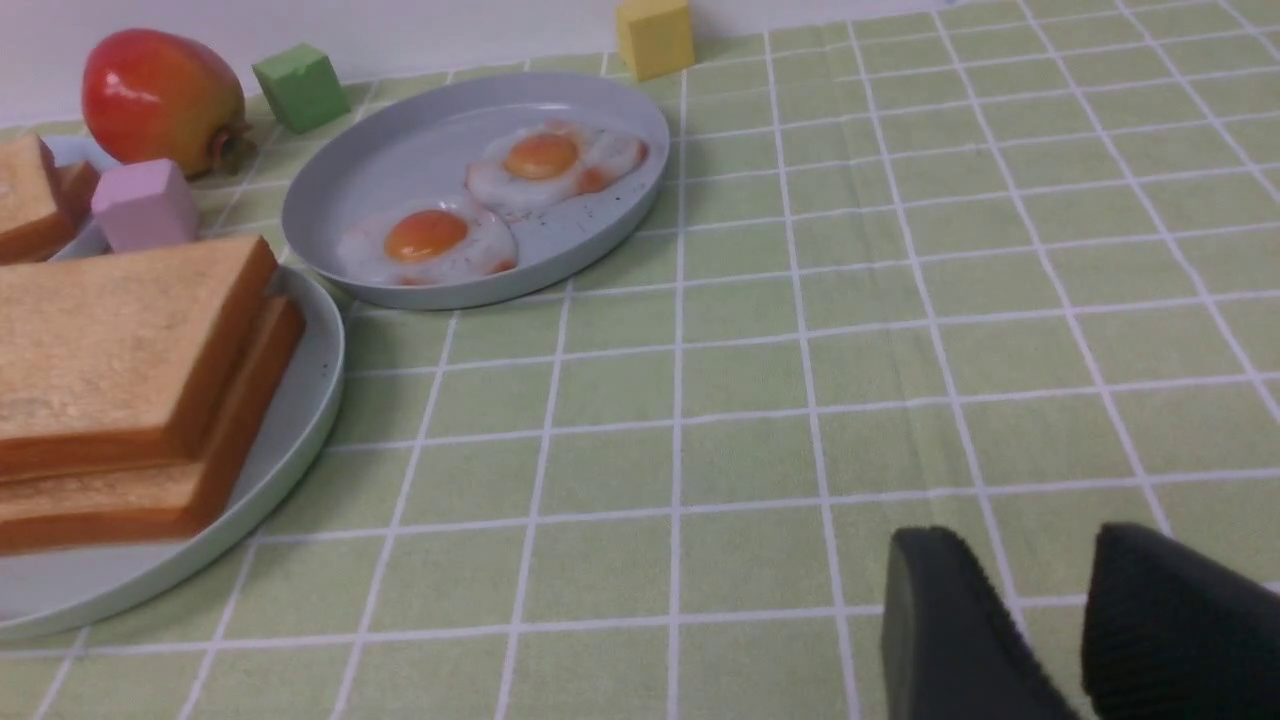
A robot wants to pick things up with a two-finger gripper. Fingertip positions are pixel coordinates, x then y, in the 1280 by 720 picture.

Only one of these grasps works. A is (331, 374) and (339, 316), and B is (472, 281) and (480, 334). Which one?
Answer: B

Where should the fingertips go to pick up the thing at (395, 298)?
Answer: [[476, 273], [484, 341]]

